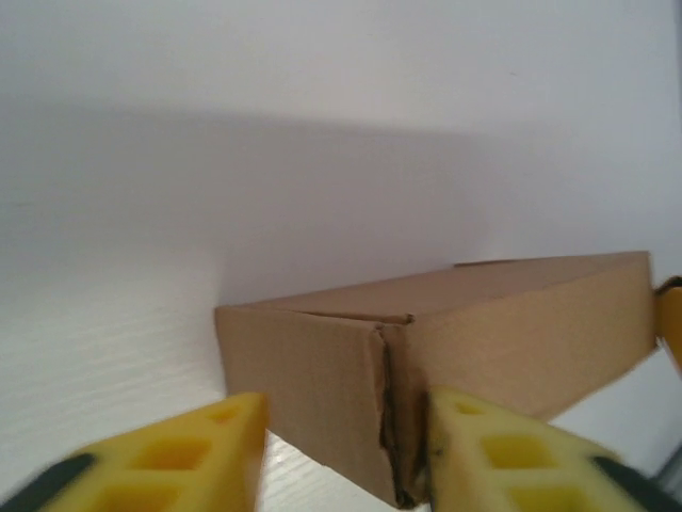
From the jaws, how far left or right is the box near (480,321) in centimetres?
3.3 centimetres right

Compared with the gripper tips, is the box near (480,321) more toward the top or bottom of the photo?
top

